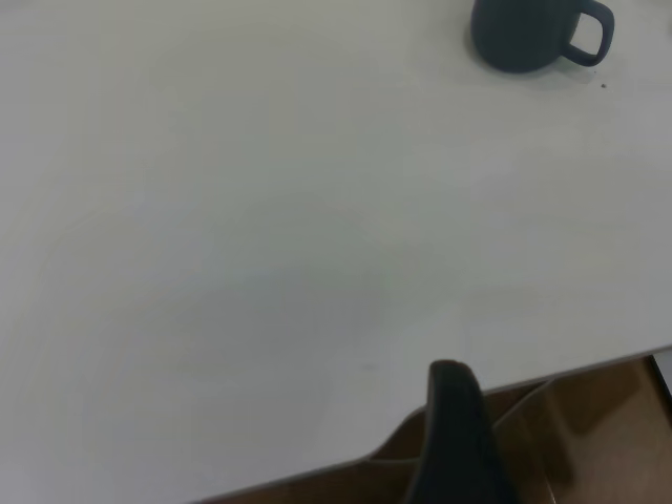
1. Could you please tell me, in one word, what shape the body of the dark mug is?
Cylindrical
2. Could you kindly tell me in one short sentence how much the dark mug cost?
I'm sorry, but I can't tell the mug's price from this photo.
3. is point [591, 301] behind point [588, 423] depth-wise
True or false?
False.
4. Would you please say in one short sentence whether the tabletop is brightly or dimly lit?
The tabletop is lit fairly softly and dimly, with no strong glare.
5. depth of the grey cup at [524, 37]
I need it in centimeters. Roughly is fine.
Around 55 cm.
